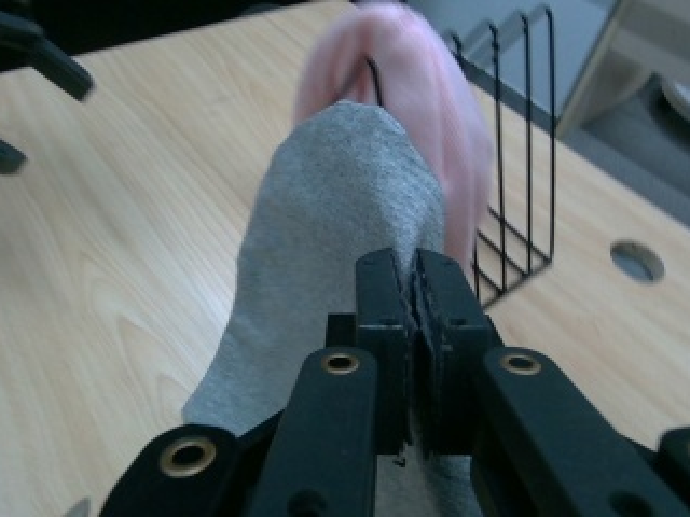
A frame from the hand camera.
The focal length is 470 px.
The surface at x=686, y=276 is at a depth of 40.6cm.
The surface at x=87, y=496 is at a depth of 26.6cm.
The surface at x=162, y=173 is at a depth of 43.0cm.
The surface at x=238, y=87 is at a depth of 52.5cm.
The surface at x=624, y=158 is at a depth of 148.7cm.
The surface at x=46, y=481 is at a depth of 26.9cm.
